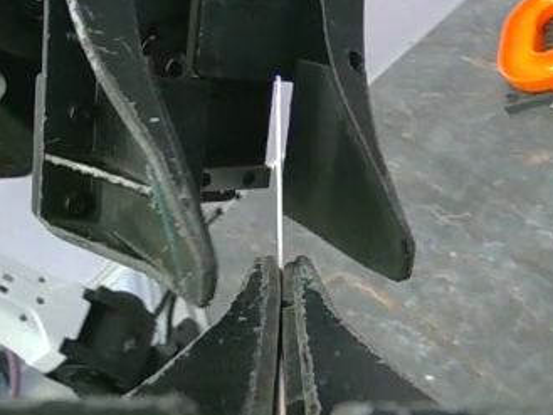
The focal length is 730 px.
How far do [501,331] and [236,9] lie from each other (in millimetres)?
345

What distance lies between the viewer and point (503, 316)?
517mm

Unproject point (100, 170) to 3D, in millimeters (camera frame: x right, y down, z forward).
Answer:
(-54, -11, 224)

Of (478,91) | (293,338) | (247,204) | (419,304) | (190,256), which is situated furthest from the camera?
(247,204)

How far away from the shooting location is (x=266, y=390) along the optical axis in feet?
0.272

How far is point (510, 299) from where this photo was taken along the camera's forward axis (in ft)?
1.713

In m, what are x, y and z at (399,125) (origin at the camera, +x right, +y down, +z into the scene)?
(0.125, -0.084, 0.736)

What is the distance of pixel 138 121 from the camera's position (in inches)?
7.87

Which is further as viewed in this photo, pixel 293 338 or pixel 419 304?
pixel 419 304

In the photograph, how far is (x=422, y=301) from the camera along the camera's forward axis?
1.883 feet

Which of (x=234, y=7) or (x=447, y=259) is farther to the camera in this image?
(x=447, y=259)

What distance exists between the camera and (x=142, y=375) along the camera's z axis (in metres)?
0.601

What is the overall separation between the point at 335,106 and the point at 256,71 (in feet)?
0.116

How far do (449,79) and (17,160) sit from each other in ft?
1.601

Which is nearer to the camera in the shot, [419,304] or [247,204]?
[419,304]

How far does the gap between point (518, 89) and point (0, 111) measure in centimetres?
45.9

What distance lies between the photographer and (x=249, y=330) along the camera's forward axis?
0.335 feet

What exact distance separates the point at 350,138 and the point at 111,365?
1.309ft

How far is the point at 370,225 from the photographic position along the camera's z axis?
0.236 metres

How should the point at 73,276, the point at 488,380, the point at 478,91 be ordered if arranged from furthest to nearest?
the point at 73,276, the point at 478,91, the point at 488,380

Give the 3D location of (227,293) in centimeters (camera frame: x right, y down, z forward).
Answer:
(-4.9, 8.7, 74.9)

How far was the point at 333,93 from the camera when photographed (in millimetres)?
251

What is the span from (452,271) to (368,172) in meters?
0.359
